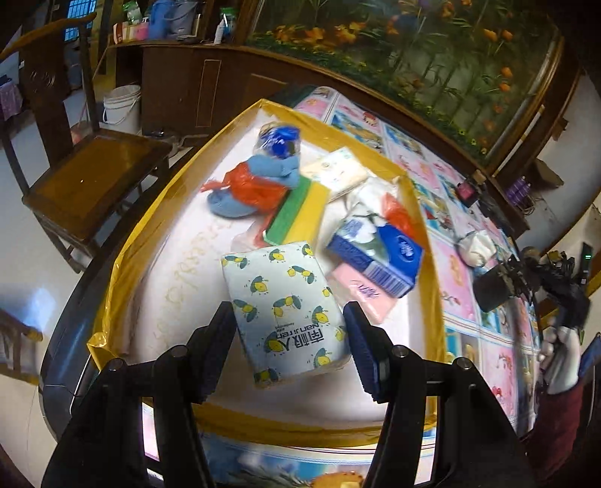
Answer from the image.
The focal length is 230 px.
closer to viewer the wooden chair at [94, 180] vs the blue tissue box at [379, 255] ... blue tissue box
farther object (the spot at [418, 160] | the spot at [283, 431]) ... spot at [418, 160]
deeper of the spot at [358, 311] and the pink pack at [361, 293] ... pink pack at [361, 293]
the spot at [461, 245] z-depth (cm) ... 28
